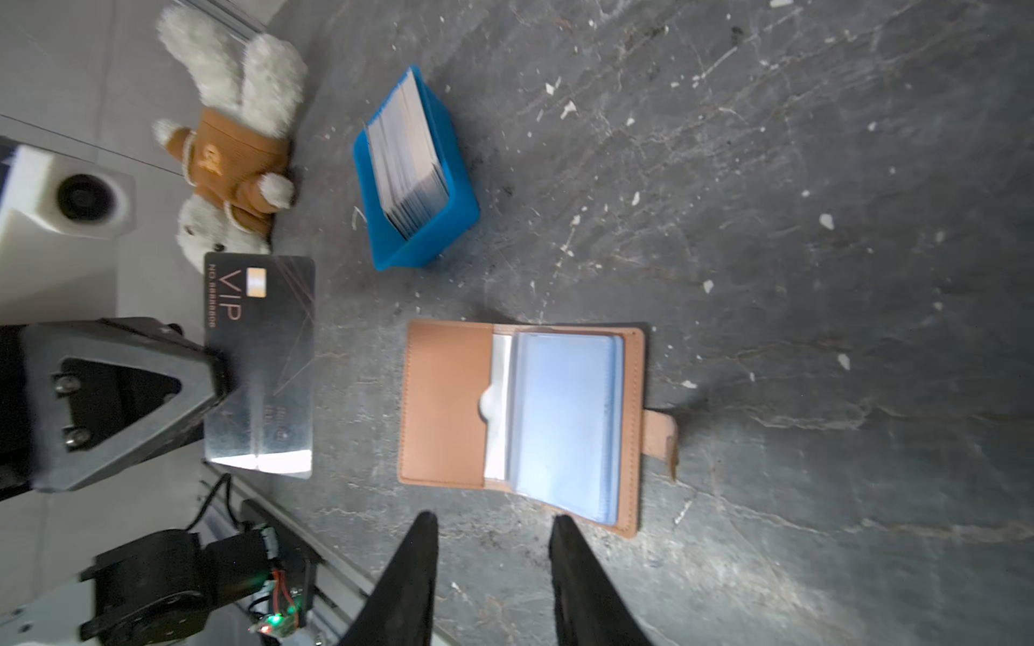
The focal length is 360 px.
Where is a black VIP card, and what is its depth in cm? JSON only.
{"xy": [260, 306], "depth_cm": 15.1}
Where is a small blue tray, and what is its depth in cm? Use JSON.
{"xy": [396, 252], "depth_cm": 29.3}
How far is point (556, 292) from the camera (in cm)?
23.7
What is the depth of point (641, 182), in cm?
20.9
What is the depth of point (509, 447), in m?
0.242
